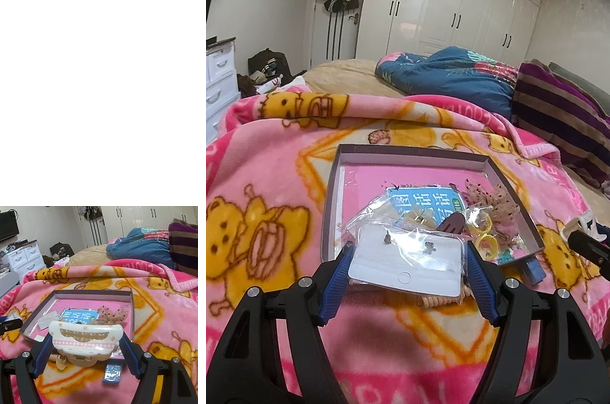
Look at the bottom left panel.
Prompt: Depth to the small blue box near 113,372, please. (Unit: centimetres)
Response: About 16.7 cm.

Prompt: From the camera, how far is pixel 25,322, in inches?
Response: Estimated at 10.9 in.

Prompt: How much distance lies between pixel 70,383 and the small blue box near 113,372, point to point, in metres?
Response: About 0.092 m, straight-line.

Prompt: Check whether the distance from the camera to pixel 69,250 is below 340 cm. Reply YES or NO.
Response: YES

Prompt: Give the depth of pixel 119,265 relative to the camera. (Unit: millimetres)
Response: Estimated at 504 mm.

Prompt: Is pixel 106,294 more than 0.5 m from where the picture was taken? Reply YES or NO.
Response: NO

